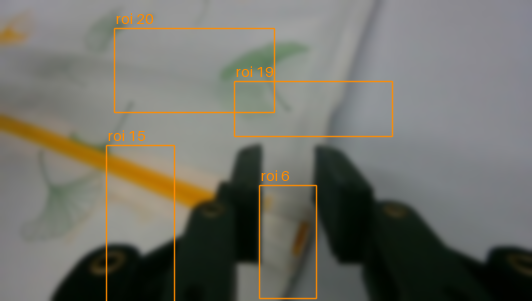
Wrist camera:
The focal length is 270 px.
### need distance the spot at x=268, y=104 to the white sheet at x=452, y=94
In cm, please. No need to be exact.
10 centimeters

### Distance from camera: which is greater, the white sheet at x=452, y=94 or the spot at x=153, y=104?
the spot at x=153, y=104

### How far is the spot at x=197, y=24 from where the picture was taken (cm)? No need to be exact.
21 centimeters

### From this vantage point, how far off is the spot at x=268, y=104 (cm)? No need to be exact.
16 centimeters

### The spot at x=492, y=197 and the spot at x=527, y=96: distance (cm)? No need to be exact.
6 centimeters

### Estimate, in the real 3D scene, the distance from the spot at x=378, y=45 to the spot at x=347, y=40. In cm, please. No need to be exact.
2 centimeters

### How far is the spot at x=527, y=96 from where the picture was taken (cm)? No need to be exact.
13 centimeters

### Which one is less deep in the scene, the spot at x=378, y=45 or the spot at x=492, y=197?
the spot at x=492, y=197

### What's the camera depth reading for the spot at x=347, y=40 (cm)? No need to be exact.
17 centimeters

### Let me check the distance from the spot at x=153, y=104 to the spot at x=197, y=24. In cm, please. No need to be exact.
8 centimeters

